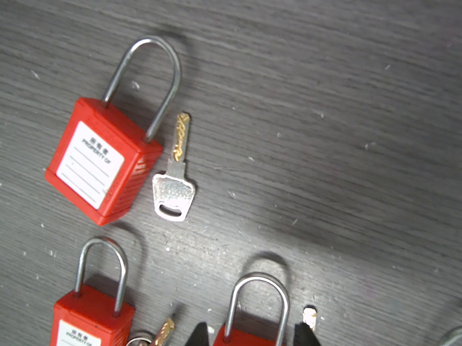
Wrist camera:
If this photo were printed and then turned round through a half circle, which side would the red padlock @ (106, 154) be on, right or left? Right.
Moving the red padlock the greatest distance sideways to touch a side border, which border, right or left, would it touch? Right.
